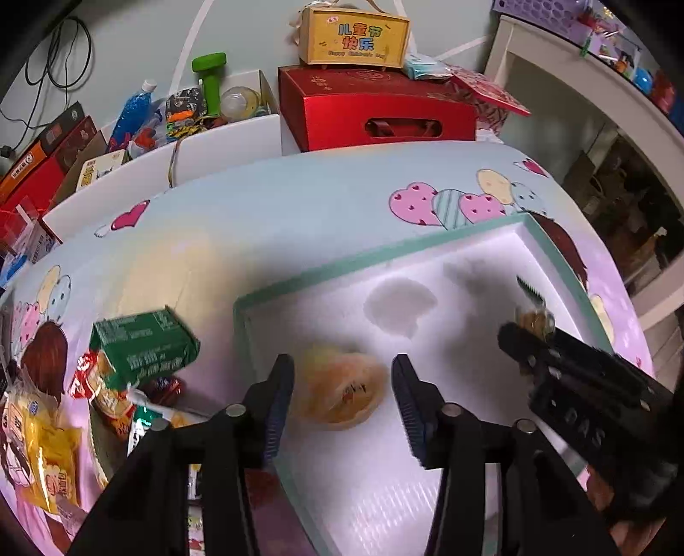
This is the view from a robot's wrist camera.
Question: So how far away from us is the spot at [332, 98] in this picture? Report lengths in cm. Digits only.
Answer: 29

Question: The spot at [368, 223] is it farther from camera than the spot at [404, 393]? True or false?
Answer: true

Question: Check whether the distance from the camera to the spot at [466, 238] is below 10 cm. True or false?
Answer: false

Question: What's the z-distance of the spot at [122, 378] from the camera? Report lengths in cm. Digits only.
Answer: 10

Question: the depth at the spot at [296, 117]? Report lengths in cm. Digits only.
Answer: 34

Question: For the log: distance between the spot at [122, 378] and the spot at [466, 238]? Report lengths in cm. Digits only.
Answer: 28

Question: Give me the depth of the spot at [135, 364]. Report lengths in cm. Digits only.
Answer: 11

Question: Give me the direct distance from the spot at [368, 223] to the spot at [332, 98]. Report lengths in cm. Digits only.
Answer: 22

